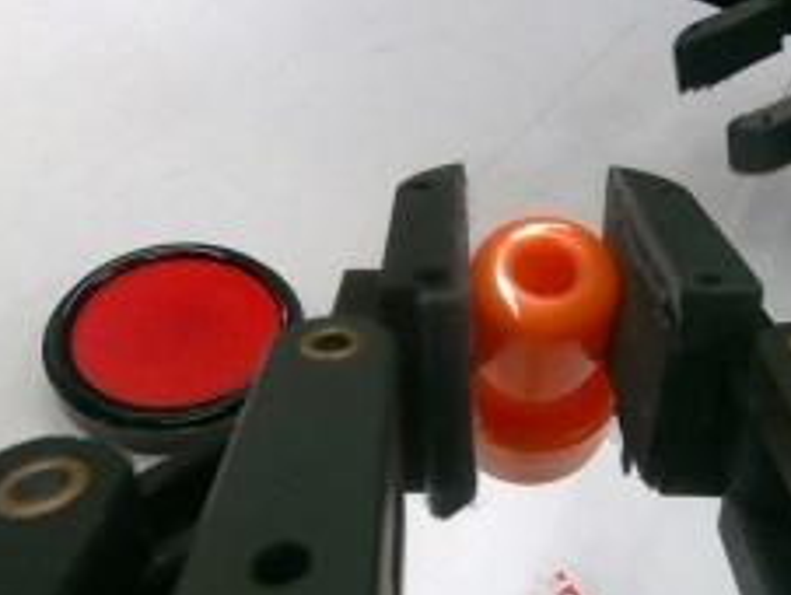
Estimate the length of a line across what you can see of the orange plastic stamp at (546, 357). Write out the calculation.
Actual size: about 3.8 cm
Edge pixels: (546, 218), (546, 481)
Size in pixels = 481 - 218 = 263 px
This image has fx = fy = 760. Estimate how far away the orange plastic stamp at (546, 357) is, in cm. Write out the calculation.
Distance from the camera = focal length * actual size / size in pixels = 760 * 3.8 / 263 = 11.0 cm
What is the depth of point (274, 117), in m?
0.309
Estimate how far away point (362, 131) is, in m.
0.313
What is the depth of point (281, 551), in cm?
5.3
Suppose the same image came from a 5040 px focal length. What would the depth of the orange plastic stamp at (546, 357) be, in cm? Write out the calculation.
Distance from the camera = focal length * actual size / size in pixels = 5040 * 3.8 / 263 = 72.8 cm
